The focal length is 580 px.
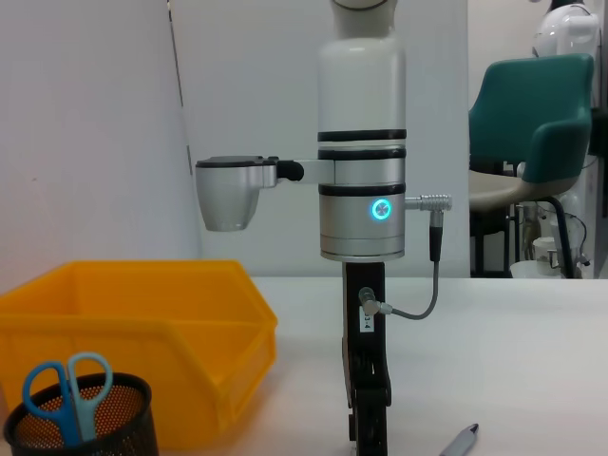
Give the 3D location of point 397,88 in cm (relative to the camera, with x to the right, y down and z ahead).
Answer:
(5.9, -8.4, 34.3)

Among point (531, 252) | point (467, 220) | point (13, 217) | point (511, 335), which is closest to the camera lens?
point (13, 217)

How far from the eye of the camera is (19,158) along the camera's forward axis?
0.540m

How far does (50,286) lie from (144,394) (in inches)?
9.76

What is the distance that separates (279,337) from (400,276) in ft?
0.845

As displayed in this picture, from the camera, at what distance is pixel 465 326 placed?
0.636m

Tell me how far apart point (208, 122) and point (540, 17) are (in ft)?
5.706

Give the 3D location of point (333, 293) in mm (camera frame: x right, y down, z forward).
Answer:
(49, 84, 771)

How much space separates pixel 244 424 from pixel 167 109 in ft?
1.578

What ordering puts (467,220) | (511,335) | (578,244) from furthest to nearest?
(578,244), (467,220), (511,335)

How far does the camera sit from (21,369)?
1.569 feet

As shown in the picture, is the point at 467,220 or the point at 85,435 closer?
the point at 85,435

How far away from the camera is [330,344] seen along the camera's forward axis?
0.622 meters

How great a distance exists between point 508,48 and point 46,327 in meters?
2.149

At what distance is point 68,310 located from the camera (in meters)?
0.574

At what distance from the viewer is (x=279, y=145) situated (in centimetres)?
82.9

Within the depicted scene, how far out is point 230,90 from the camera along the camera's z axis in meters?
0.826

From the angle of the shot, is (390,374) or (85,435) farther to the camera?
(390,374)

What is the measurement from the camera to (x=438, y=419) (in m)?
0.473

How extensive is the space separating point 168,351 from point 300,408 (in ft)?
0.469

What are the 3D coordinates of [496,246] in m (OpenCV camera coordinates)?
(0.820, 0.067, 2.400)

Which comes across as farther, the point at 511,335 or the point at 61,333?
the point at 511,335

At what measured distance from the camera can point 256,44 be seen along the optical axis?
0.798 metres
